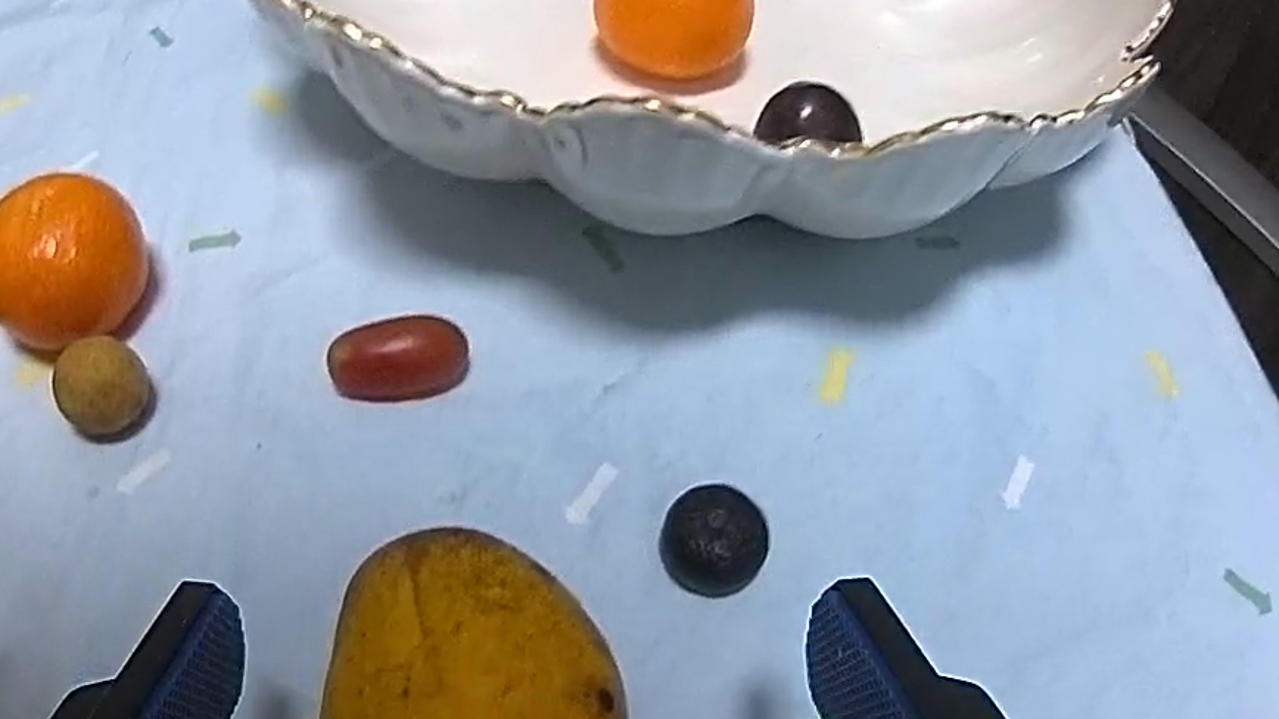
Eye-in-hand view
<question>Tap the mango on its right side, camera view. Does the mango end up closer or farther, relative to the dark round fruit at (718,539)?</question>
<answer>Farther.</answer>
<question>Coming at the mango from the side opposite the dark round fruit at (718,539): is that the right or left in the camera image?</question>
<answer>Left.</answer>
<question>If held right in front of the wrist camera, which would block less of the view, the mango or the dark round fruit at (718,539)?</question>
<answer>The dark round fruit.</answer>
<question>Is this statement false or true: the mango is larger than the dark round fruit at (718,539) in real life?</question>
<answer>True.</answer>
